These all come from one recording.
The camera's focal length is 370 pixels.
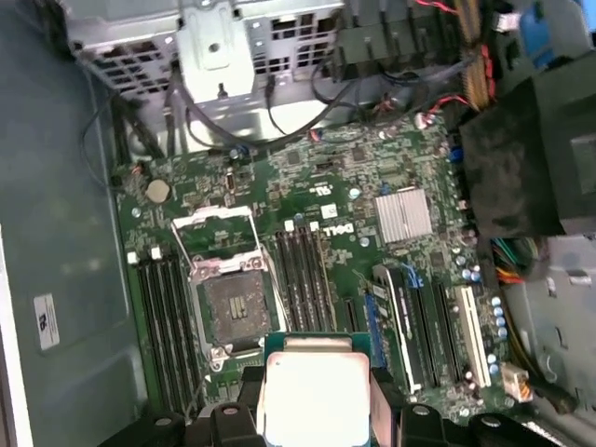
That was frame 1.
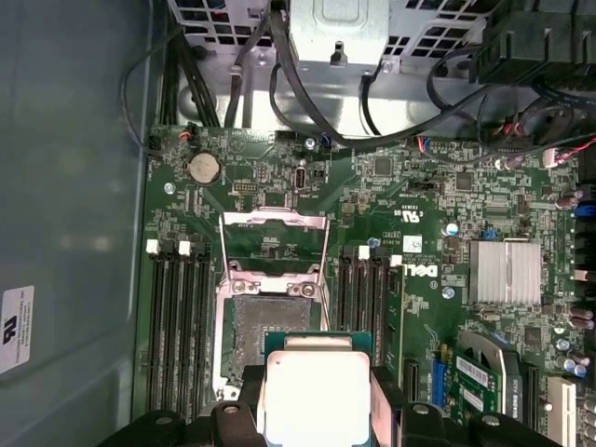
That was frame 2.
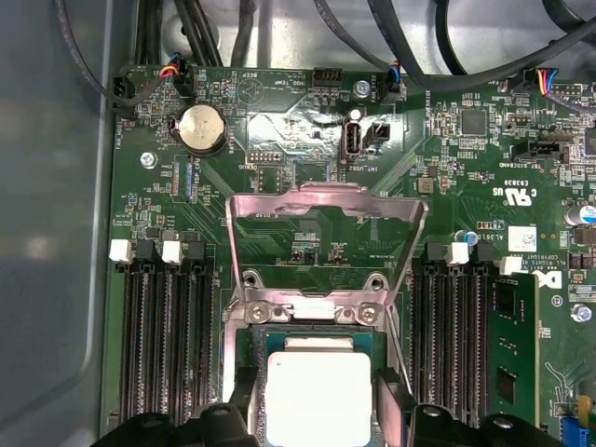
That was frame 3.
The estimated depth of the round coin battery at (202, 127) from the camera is 0.160 m.
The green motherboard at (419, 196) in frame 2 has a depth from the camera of 0.258 m.
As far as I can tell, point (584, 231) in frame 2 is 0.254 m from the camera.
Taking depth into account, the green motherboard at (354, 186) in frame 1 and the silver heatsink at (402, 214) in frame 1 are 0.049 m apart.
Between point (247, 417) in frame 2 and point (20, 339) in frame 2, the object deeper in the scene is point (20, 339) in frame 2.
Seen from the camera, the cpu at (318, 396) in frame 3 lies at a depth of 0.144 m.
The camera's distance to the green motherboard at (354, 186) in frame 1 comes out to 0.331 m.
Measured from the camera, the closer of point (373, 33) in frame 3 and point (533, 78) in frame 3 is point (533, 78) in frame 3.
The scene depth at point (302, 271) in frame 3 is 0.163 m.
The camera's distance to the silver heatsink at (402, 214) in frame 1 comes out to 0.326 m.
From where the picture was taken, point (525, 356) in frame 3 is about 0.135 m away.
